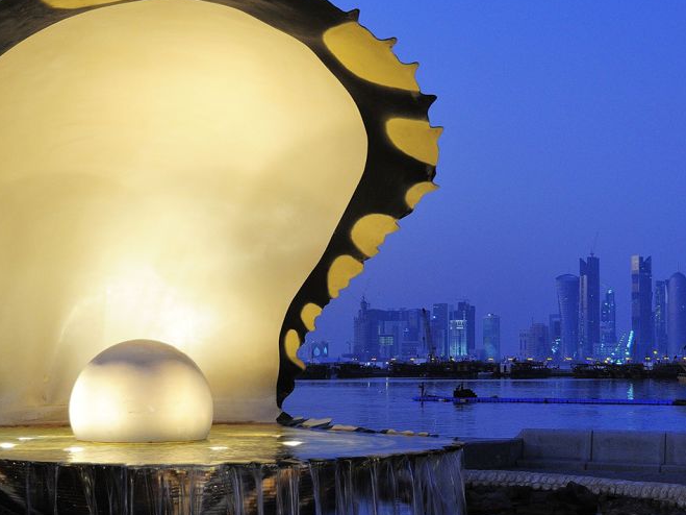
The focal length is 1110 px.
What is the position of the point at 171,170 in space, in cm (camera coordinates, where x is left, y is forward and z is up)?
(193, 1262, 98)

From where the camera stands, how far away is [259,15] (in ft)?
36.7

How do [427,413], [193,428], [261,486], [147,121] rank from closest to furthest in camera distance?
1. [261,486]
2. [193,428]
3. [147,121]
4. [427,413]

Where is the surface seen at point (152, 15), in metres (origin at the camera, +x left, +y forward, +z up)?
(1.90, 11.23, 2.42)

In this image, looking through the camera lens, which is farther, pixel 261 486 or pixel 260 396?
pixel 260 396

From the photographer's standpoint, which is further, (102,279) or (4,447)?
(102,279)

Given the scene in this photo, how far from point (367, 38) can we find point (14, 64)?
352 cm

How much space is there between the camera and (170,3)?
11017 millimetres

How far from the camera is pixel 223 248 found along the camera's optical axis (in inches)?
503

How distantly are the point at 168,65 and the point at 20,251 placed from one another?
2575 millimetres

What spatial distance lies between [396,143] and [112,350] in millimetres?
3775

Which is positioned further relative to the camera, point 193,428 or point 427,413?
point 427,413

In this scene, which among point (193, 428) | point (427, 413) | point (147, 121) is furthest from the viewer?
point (427, 413)

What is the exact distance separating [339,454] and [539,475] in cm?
507

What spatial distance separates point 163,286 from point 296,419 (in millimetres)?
2201

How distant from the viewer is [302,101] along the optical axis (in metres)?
12.1

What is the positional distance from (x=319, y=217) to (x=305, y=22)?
242cm

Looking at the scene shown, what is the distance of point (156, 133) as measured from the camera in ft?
41.0

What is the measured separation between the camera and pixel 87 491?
8382mm

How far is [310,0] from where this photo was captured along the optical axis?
10828 mm

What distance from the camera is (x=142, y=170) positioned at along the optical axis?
41.3 feet

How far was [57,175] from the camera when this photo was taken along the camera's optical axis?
12273 mm

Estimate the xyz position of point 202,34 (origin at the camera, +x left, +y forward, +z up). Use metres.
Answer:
(1.45, 11.62, 2.30)
